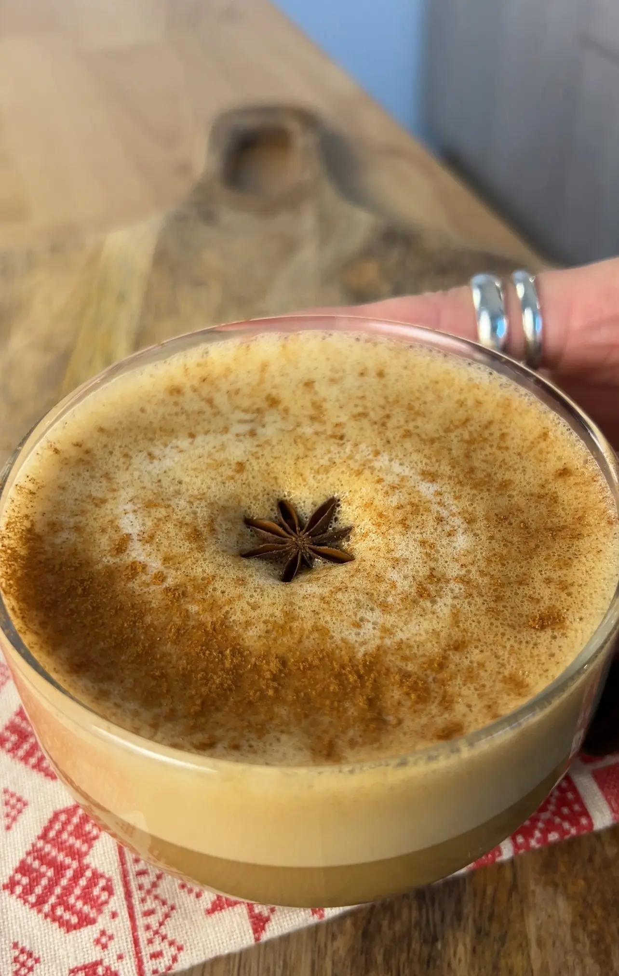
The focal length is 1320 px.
Prompt: which is nearer, the silver ring seen at x=529, y=317 or the star anise pod seen at x=299, y=538
Response: the star anise pod

Prompt: What's the real length of the silver ring seen at x=529, y=317, longest dimension (mm)?
Response: 23 millimeters

Prompt: Between the silver ring seen at x=529, y=317 and the star anise pod seen at x=299, y=538, how far is it (mm)?
Response: 99 millimeters

Prompt: real length of the star anise pod seen at x=299, y=538 (mm)?
Response: 20 millimeters

